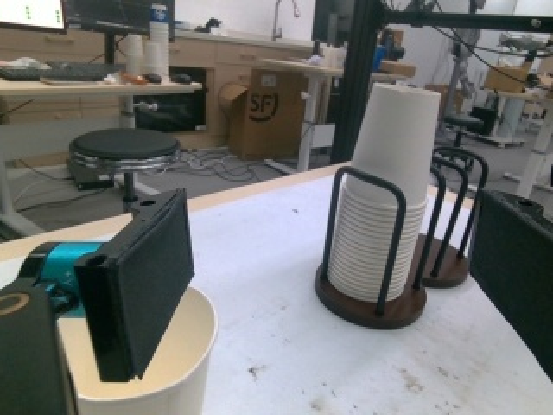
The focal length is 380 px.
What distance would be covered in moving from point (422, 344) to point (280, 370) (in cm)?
12.4

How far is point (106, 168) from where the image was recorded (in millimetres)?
1065

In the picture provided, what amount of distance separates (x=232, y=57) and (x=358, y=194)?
279.4 centimetres

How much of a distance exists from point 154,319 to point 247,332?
9.25 inches

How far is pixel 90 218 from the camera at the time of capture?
181.4 centimetres

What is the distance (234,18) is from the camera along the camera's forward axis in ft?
10.131

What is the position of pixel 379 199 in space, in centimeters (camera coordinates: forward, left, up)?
(29.6, -8.3, 0.6)

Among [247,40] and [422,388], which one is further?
[247,40]

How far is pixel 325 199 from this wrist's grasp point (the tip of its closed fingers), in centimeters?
46.6

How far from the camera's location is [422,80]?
417.7 centimetres

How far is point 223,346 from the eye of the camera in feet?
0.940

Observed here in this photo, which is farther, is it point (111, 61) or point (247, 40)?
point (247, 40)

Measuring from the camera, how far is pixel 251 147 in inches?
110.55

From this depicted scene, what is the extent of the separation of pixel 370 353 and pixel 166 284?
0.812ft

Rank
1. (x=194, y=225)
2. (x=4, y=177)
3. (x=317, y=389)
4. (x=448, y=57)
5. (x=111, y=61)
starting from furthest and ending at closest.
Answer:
1. (x=448, y=57)
2. (x=111, y=61)
3. (x=4, y=177)
4. (x=194, y=225)
5. (x=317, y=389)

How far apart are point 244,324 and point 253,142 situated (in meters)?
2.553

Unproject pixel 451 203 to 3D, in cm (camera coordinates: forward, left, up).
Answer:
(62.8, -30.2, 0.8)

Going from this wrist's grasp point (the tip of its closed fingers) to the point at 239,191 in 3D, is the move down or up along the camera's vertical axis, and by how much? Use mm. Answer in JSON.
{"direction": "up", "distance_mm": 33}

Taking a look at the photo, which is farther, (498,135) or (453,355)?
(498,135)

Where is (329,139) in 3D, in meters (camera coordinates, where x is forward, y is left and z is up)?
(2.485, -0.354, 0.455)

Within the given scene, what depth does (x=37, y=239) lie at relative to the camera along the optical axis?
40.6 cm

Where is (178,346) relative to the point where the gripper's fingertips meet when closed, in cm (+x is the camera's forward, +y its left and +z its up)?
(9.1, 6.8, -6.7)

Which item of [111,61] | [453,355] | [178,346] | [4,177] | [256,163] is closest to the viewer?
[178,346]

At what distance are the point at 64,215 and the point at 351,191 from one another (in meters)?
1.832

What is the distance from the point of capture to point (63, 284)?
0.076 m

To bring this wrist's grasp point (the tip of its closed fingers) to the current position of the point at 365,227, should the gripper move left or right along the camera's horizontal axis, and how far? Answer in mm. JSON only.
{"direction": "right", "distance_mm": 58}

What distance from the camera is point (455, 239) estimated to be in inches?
19.33
